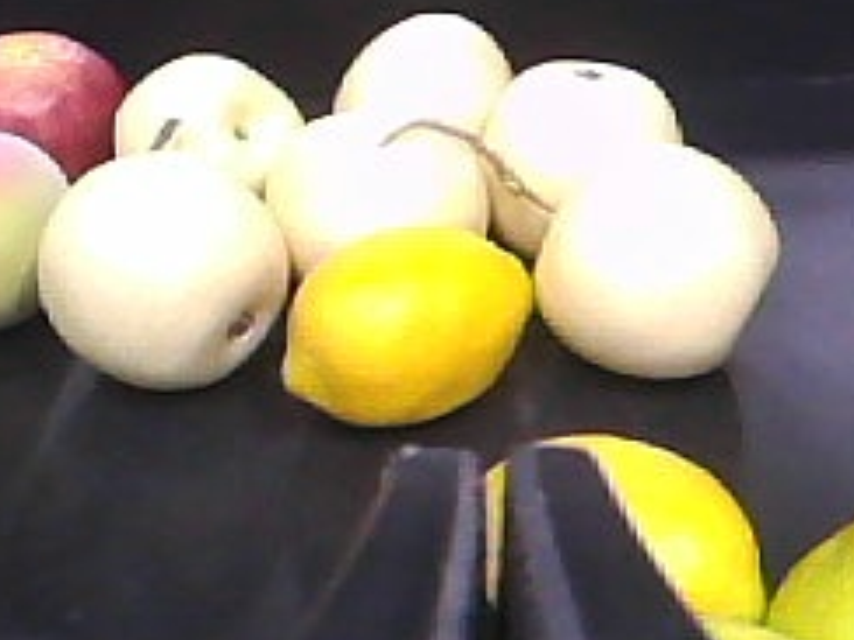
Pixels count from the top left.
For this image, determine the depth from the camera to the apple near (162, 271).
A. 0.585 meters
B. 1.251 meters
A
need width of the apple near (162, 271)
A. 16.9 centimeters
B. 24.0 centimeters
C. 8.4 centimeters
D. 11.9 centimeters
C
